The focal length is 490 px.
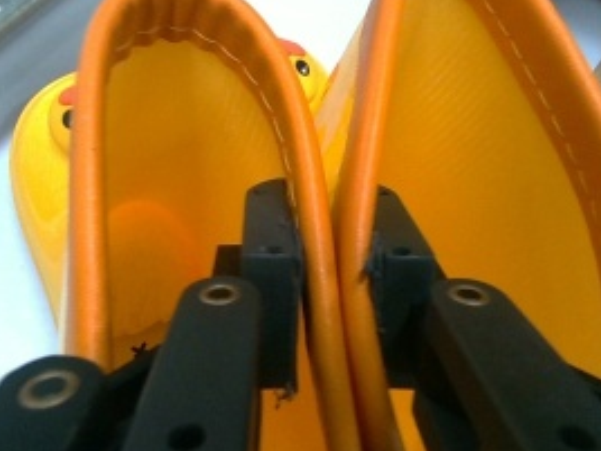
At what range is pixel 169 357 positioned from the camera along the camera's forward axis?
0.062 metres

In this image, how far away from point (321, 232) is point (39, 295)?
7.70 inches

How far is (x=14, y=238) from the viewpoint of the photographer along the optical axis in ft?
0.776

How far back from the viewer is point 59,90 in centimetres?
21.7

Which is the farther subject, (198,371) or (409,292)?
(409,292)

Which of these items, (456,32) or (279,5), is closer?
(456,32)

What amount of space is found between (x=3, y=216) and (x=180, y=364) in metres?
0.222

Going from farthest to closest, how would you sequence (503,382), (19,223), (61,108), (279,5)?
(279,5), (19,223), (61,108), (503,382)

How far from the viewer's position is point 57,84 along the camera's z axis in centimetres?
22.4

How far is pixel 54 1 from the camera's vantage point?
264 mm

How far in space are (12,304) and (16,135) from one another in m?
0.081

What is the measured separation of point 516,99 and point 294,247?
0.123 meters

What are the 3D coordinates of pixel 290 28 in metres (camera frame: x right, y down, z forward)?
(-0.006, -0.119, 0.295)

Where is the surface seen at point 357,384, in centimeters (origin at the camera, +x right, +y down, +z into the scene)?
(1.0, 2.8, 8.5)

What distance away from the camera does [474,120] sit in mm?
175

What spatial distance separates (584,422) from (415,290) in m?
0.035

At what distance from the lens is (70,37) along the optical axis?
263 mm

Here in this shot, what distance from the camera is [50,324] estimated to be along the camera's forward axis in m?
0.233

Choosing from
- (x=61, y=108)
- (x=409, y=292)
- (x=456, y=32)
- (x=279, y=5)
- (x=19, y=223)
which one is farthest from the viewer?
(x=279, y=5)

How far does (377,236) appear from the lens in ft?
0.298

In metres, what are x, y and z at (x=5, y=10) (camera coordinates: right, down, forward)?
(-0.157, -0.115, 0.254)

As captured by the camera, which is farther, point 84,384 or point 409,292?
point 409,292

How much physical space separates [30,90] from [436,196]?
21.4 centimetres
